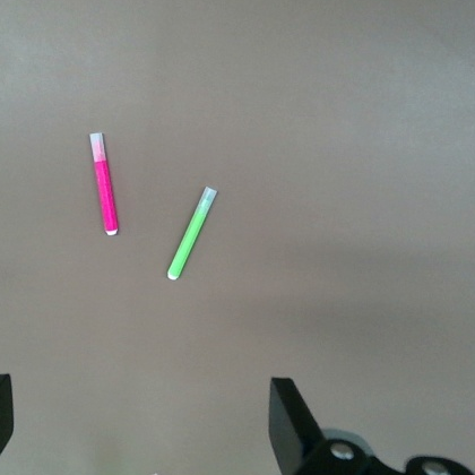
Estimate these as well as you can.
> I want to add a text label beside the magenta pen at pixel <105, 186> on its side facing the gripper. Should it go to the left or right of the magenta pen at pixel <105, 186>?
Right.
> If this image had been mistakenly mirrored left-to-right, on which side of the green pen at pixel <191, 235> would the magenta pen at pixel <105, 186> appear, left or right?
Right.
